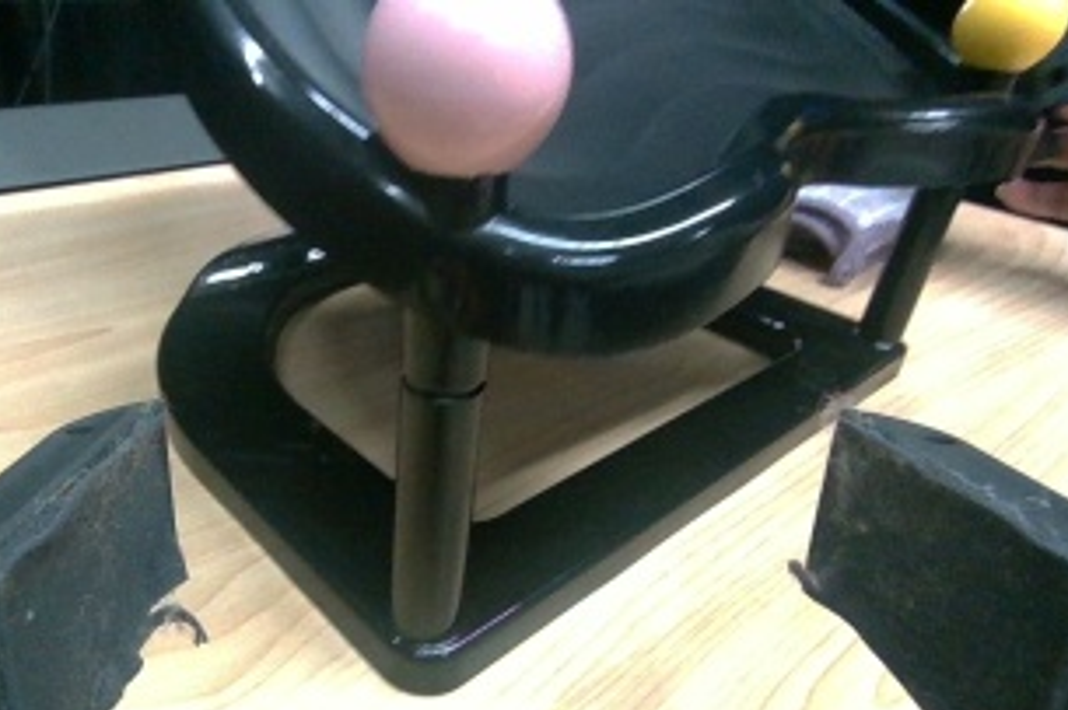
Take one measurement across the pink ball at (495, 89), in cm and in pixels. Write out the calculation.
Actual size ≈ 2.9 cm
Edges: (362, 89), (569, 89)
Size in the image = 569 − 362 = 207 px
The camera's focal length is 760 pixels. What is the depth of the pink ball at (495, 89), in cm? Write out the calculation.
Distance from the camera = focal length × actual size / size in the image = 760 × 2.9 / 207 = 10.6 cm
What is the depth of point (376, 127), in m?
0.113
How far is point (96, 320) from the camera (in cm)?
31.5
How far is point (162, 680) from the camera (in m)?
0.173
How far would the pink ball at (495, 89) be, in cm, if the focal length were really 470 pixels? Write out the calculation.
Distance from the camera = focal length × actual size / size in the image = 470 × 2.9 / 207 = 6.6 cm
